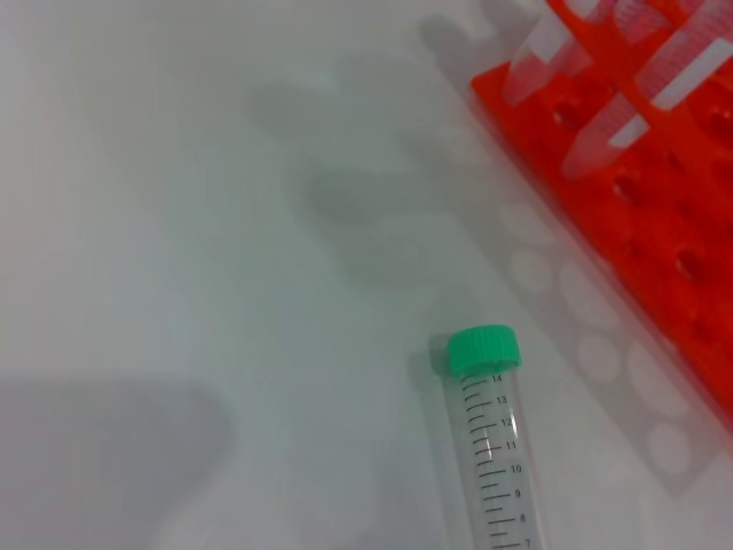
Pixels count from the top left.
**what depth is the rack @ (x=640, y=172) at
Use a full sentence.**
The image puts the rack @ (x=640, y=172) at a depth of 26 cm.

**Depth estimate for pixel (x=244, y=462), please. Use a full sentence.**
Along the camera's viewing axis, pixel (x=244, y=462) is 18 cm out.

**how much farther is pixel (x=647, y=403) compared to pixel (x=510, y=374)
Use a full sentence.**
The difference in camera distance, pixel (x=647, y=403) minus pixel (x=510, y=374), is 3 cm.

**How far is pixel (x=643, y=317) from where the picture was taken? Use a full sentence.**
Looking through the camera, pixel (x=643, y=317) is about 25 cm away.

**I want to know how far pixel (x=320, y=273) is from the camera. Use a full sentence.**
The depth of pixel (x=320, y=273) is 21 cm.

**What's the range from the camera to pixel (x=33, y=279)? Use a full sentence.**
The estimated depth of pixel (x=33, y=279) from the camera is 18 cm.

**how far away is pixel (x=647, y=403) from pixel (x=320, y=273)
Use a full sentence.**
Between pixel (x=320, y=273) and pixel (x=647, y=403), the distance is 12 cm.

